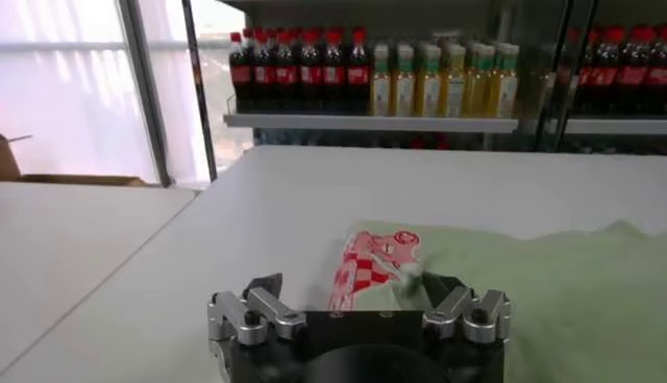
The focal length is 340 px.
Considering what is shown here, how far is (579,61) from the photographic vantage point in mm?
821

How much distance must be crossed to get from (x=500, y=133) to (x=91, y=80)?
6.423ft

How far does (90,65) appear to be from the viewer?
1.733m

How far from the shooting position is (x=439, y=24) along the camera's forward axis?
1.220 metres

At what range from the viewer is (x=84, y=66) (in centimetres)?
173.7

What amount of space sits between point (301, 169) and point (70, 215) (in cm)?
26.5

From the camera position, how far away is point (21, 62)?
5.737ft

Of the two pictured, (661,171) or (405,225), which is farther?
(661,171)

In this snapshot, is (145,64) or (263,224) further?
(145,64)

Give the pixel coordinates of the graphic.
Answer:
(367, 265)

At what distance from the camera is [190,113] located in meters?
1.799

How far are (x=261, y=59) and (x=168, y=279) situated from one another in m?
0.879

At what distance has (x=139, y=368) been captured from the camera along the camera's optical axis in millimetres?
198

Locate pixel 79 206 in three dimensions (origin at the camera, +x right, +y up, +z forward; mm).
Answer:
(-277, -10, 372)

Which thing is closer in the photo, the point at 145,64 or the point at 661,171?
the point at 661,171

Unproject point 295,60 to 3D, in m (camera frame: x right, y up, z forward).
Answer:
(-0.111, 0.399, 1.006)

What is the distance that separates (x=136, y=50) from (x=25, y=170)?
1.055 meters

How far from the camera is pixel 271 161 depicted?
1.631 feet
